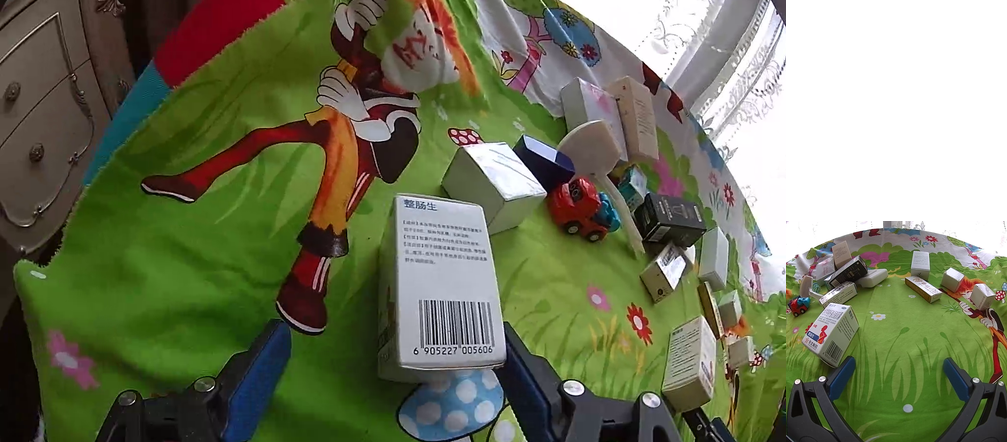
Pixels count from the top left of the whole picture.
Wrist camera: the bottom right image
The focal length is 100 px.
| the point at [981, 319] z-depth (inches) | 5.9 |
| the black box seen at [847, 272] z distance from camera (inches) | 6.6 |
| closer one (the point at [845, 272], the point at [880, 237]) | point at [845, 272] |
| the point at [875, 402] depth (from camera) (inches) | 3.5 |
